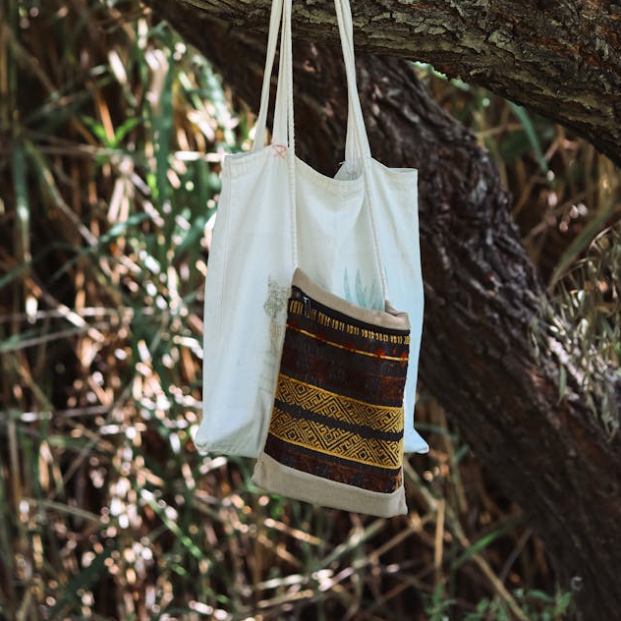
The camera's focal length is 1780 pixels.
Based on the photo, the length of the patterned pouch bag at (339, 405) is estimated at 0.9 feet.
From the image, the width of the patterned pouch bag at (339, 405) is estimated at 0.5 feet.
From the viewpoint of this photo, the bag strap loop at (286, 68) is 7.7 feet away.
